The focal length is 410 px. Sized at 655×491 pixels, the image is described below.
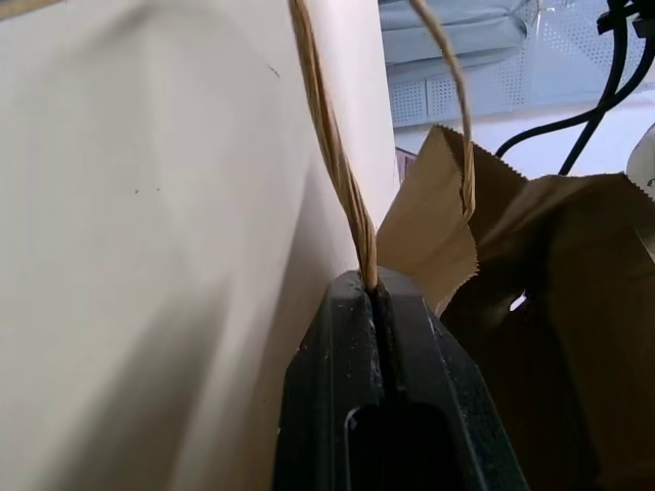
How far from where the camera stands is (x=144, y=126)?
8.3 cm

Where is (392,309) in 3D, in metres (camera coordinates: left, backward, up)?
(-0.012, -0.071, -0.011)

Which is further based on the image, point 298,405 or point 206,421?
point 206,421

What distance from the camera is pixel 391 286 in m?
0.078

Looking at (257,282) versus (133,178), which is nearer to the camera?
(133,178)

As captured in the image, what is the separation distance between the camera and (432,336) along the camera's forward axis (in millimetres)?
68

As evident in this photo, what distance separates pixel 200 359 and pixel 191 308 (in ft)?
0.038

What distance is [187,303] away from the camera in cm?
8.8

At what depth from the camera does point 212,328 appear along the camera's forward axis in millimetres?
94

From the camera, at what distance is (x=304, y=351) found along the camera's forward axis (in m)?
0.068

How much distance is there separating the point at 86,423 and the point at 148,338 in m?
0.017

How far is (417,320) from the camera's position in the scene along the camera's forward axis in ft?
0.229

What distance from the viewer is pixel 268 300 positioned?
12.0 cm

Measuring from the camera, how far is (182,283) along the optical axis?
87 millimetres

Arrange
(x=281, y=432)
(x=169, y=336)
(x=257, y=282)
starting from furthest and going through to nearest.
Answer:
(x=257, y=282) → (x=169, y=336) → (x=281, y=432)

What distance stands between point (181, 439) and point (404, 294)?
54 millimetres

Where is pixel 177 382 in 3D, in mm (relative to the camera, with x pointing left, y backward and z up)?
(30, -83, -28)

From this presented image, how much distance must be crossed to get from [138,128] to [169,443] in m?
0.064

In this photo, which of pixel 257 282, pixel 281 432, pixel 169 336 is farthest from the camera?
pixel 257 282

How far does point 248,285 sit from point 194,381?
0.100 ft

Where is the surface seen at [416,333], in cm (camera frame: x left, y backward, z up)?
(-1.6, -6.7, -1.5)

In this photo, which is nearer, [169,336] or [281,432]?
[281,432]
